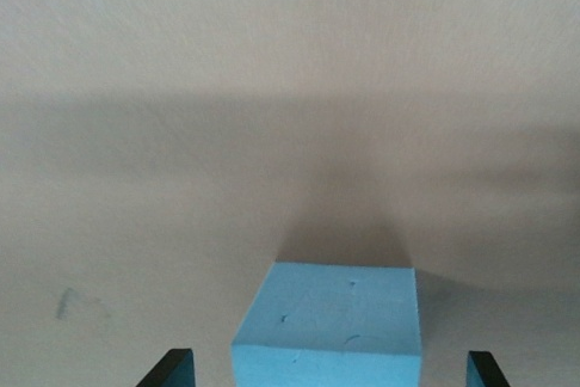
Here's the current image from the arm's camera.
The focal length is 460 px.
1. From the wrist camera view, how far is the light blue block at pixel (327, 381) from the fingertips? Use centimetres.
approximately 2.0 cm
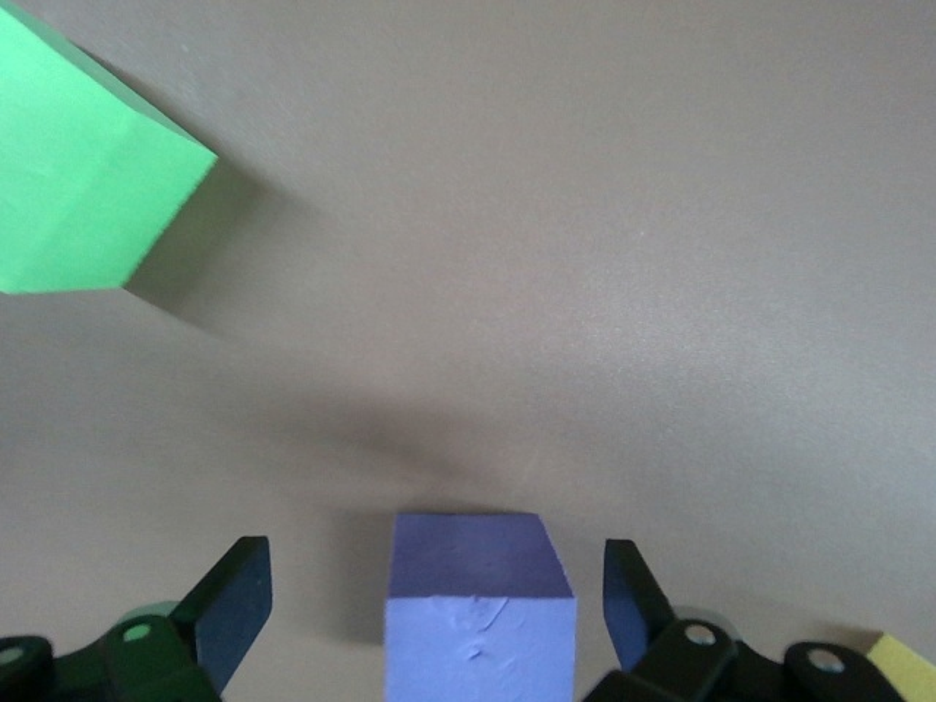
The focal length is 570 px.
2. From the wrist camera view, how far is the purple block at pixel (481, 606) from the fingertips? Use centimetres.
approximately 1.9 cm
